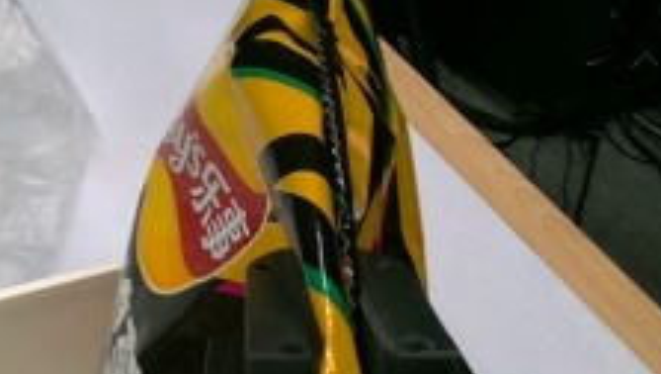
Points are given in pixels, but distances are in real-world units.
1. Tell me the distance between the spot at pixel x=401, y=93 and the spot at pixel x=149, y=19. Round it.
Estimated: 20 cm.
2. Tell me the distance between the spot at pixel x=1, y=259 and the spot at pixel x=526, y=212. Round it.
Estimated: 31 cm.
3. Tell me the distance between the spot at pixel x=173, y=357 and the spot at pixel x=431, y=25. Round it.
Estimated: 156 cm.
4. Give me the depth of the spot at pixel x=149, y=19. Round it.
It's about 50 cm away.
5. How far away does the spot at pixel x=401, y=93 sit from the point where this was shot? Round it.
The depth is 50 cm.
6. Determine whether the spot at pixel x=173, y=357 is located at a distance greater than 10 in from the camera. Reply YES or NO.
NO
